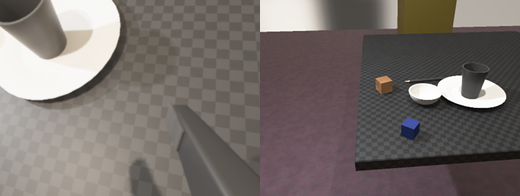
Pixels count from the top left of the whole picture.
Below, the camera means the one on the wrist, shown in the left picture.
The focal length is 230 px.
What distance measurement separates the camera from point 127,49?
29.2 centimetres

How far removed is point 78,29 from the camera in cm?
31.1

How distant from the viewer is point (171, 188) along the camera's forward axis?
23.2cm

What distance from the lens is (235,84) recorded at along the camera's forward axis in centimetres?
26.0

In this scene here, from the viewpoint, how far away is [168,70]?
0.276m

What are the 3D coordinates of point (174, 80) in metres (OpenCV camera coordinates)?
(0.049, -0.022, 0.270)

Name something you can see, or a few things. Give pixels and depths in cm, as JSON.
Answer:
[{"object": "cup", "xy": [36, 25], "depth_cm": 22.7}, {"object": "plate", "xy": [80, 54], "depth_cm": 29.4}]

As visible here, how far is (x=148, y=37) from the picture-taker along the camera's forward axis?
0.969ft

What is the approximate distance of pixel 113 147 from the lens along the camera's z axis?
25.0 cm

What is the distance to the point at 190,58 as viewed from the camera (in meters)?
0.277
